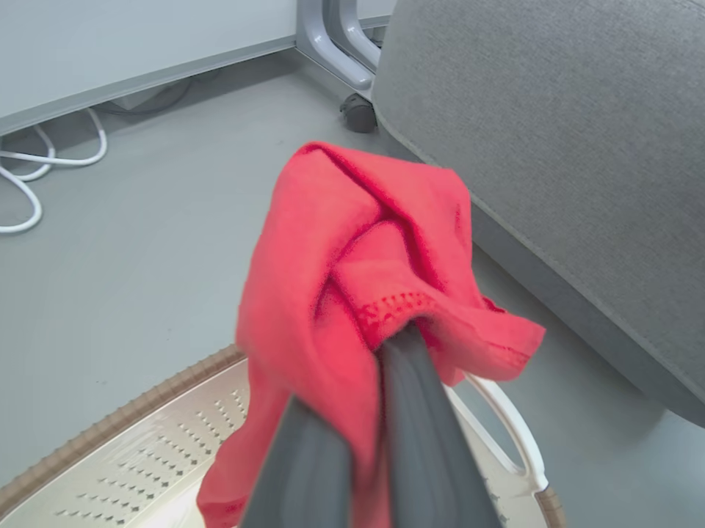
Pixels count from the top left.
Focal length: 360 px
So which is further, the spot at pixel (639, 235) or the spot at pixel (233, 78)? Reply in plain English.
It's the spot at pixel (233, 78).
I need to know which of the spot at pixel (151, 296) and the spot at pixel (662, 303) is farther from the camera. Reply in plain English.
My answer is the spot at pixel (151, 296).
Can you tell how far the spot at pixel (554, 208) is from the camera? No need to be exact. Reply in plain English.
It's roughly 31 cm from the lens.
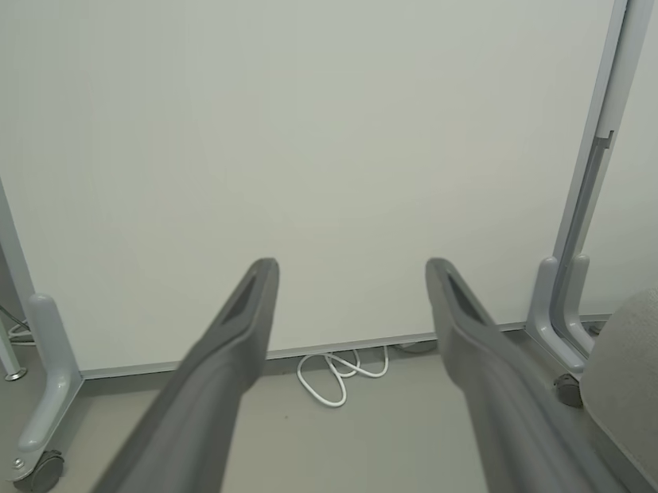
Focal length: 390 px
I need to know which of the spot at pixel (439, 147) and the spot at pixel (79, 33) is farther from the camera. Reply in plain English.
My answer is the spot at pixel (439, 147).
Can you tell how far the spot at pixel (234, 34) is from the camera? No need to be exact. Reply in plain English.
It's roughly 55 cm from the lens.
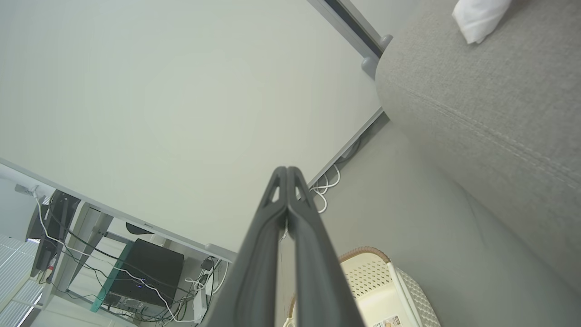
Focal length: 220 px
I need to know which of the spot at pixel (256, 76) and the spot at pixel (159, 269) is farther from the camera. Reply in plain English.
My answer is the spot at pixel (159, 269).
Can you tell how far the spot at pixel (465, 149) is from the camera? No need to be exact. Reply in plain English.
It's roughly 22 cm from the lens.
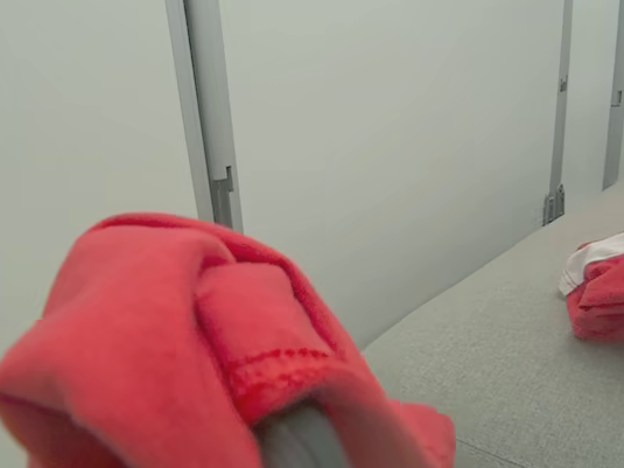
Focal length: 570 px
I need to know which of the spot at pixel (548, 455) and the spot at pixel (563, 301) is farther from the camera. Reply in plain English.
My answer is the spot at pixel (563, 301).
Can you tell how far the spot at pixel (153, 92) is from the camera? No need to be exact. Reply in plain English.
It's roughly 66 cm from the lens.
